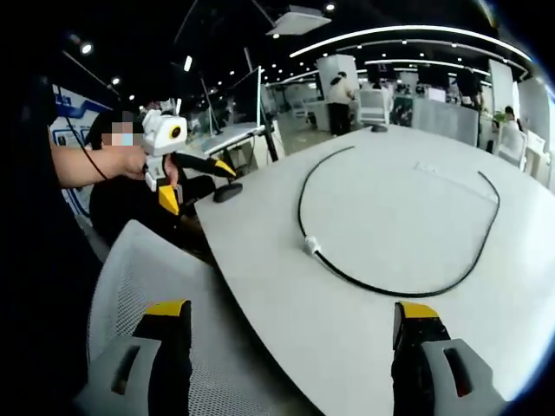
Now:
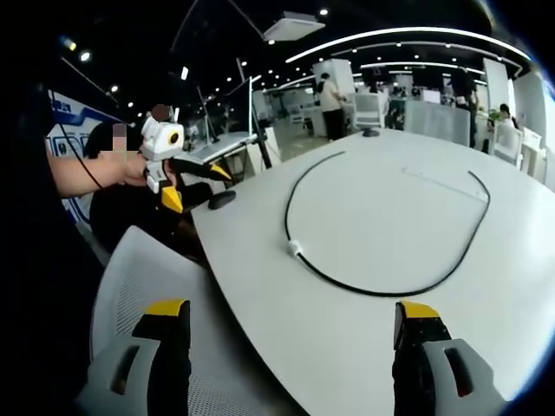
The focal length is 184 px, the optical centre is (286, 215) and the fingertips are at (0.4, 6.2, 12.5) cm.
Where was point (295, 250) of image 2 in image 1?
[312, 248]
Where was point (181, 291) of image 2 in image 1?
[184, 289]
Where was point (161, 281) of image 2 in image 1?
[163, 279]
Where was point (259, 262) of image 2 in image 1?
[272, 259]
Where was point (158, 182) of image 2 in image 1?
[155, 180]
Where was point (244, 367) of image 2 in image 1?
[254, 365]
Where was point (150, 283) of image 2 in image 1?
[151, 282]
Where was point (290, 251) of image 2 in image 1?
[307, 248]
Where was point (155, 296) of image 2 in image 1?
[156, 295]
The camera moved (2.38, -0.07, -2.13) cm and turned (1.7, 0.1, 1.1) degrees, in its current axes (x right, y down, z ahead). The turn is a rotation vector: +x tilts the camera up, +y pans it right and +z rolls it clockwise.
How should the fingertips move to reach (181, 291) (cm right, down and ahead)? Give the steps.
Match in image 1: (184, 289)
Lens distortion: too large to triangulate
Estimated depth: about 27.9 cm
Right of the camera: about -19.4 cm
Down from the camera: about 14.1 cm
Offset = (right, down, depth) - fingertips = (-19.4, 14.1, 27.9) - (0.4, 6.2, 12.5) = (-19.8, 7.9, 15.4) cm
If I closed now, would that point be between the fingertips? no
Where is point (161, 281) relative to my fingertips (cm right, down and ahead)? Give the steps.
Match in image 1: (163, 279)
Lens distortion: too large to triangulate
Estimated depth: about 25.5 cm
Right of the camera: about -22.0 cm
Down from the camera: about 11.6 cm
Offset = (right, down, depth) - fingertips = (-22.0, 11.6, 25.5) - (0.4, 6.2, 12.5) = (-22.4, 5.4, 13.0) cm
If I closed now, would that point be between the fingertips? no
